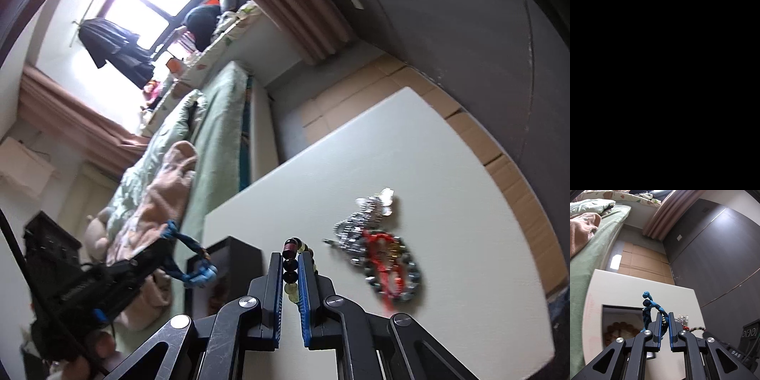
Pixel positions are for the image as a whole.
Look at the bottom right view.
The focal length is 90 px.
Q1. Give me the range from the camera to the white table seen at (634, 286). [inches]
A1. 10.8 in

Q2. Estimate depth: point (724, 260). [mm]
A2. 627 mm

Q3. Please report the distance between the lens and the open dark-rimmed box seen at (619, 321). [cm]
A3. 17.6 cm

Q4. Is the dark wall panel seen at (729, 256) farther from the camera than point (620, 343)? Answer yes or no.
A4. yes

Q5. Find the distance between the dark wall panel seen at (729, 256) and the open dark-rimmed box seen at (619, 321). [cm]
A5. 82.9 cm

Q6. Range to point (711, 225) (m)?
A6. 0.750 m

